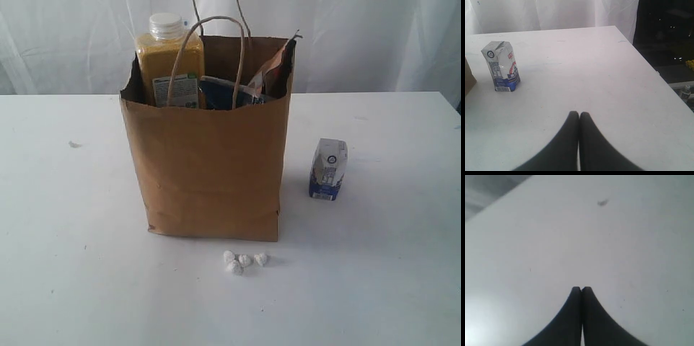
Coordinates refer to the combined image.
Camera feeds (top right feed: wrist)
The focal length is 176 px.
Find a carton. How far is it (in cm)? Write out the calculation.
Pixel: (500, 66)
Opposite edges: (493, 41), (511, 91)
Apparent size = √((511 − 493)² + (91 − 41)²) = 53 px
True size ≈ 11.4 cm
Depth = focal length × true size ÷ apparent size = 176 × 11.4 ÷ 53 = 37.9 cm
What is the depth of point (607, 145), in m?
0.08
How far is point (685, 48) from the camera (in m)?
2.50
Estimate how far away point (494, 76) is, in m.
0.38
